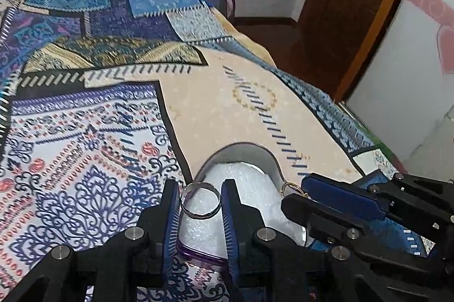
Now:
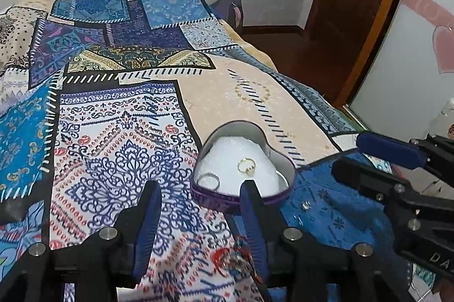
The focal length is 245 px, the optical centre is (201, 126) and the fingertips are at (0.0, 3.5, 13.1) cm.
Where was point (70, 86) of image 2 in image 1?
[26, 90]
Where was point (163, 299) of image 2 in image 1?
out of view
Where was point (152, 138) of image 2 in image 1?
[124, 162]
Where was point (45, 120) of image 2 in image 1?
out of view
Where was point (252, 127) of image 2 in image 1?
[259, 151]
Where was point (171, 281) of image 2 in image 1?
out of view
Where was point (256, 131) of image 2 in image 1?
[264, 156]
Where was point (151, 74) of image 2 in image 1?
[126, 73]
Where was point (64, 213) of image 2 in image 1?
[9, 277]
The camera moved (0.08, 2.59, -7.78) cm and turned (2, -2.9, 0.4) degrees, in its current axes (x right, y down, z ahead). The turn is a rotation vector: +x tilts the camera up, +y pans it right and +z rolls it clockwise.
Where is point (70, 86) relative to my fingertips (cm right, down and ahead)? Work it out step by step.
In image 1: (26, 90)
Lens distortion: too large to triangulate
Depth by eye ≈ 30.4 cm
Right of the camera ≈ -18.2 cm
Down from the camera ≈ -5.6 cm
Offset = (right, down, depth) - fingertips = (-18.2, -5.6, 30.4) - (0.0, 3.5, 13.1) = (-18.2, -9.1, 17.3) cm
If I closed now, would that point be between the fingertips? no
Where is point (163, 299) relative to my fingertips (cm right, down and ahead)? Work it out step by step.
In image 1: out of view, so can't triangulate
Depth by eye ≈ 13.9 cm
Right of the camera ≈ -2.7 cm
Down from the camera ≈ 12.2 cm
Offset = (right, down, depth) - fingertips = (-2.7, 12.2, 13.9) - (0.0, 3.5, 13.1) = (-2.7, 8.7, 0.8) cm
If I closed now, would that point be between the fingertips? no
